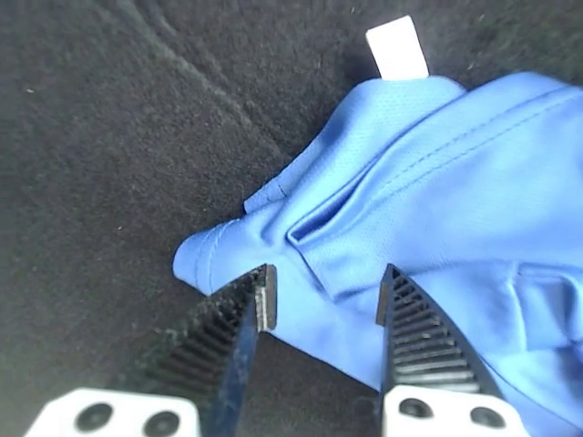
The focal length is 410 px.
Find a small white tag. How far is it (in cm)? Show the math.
Pixel: (398, 47)
Edges: (375, 59), (420, 45)
Apparent size = √((420 - 375)² + (59 - 45)²) = 47 px
Actual size ≈ 1.6 cm
Distance from the camera = focal length × actual size / apparent size = 410 × 1.6 / 47 = 14.0 cm
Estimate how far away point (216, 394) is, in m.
0.08
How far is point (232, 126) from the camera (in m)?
0.16
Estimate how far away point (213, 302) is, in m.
0.11
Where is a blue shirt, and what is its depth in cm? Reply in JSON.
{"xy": [438, 209], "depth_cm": 13.1}
